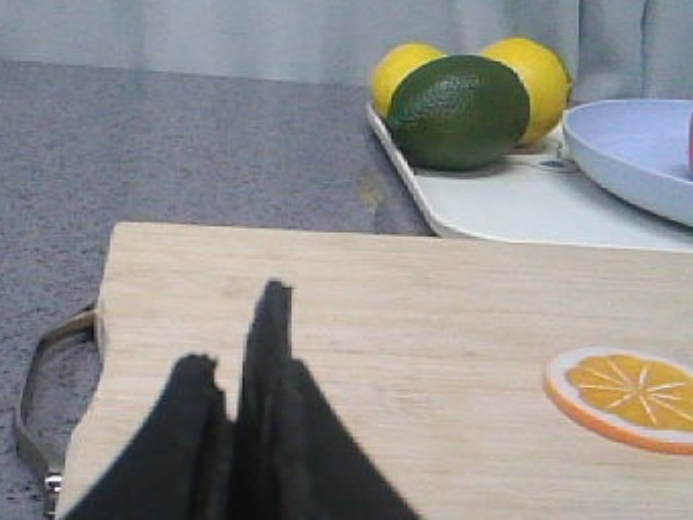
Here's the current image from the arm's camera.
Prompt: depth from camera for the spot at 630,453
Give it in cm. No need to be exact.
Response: 30

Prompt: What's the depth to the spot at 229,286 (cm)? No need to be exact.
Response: 36

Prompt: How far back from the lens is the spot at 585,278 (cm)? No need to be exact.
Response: 41

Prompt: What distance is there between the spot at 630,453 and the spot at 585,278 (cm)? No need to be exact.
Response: 13

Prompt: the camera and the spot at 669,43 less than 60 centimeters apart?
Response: no

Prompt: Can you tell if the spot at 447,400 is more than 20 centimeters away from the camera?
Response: yes

